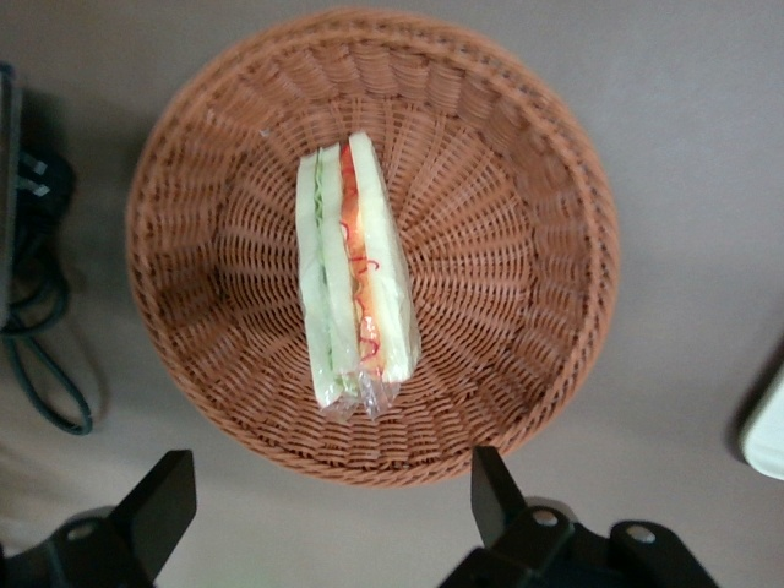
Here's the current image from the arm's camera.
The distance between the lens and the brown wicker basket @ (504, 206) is three hundred millimetres.
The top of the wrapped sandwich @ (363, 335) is one hundred twenty-nine millimetres above the work surface.
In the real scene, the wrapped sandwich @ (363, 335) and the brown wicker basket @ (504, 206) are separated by one hundred thirty-six millimetres, point to point.
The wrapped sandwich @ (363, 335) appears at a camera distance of two hundred twenty-five millimetres.
